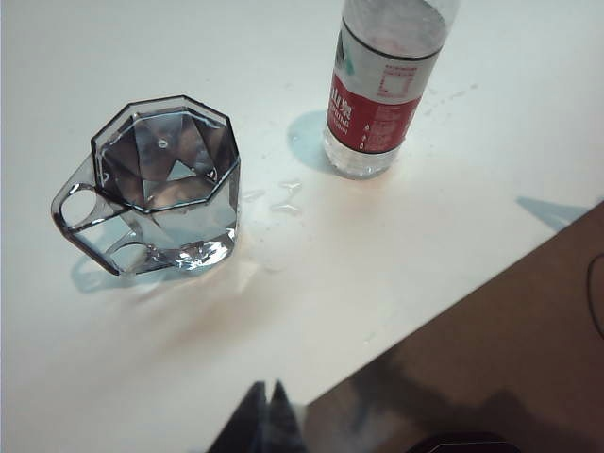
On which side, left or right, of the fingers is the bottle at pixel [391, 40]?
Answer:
right
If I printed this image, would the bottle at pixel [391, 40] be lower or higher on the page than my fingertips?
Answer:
higher
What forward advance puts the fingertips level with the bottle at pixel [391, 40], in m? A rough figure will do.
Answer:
0.21 metres
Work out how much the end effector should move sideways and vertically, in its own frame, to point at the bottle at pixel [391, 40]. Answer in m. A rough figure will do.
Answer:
0.05 metres to the right, 0.05 metres up
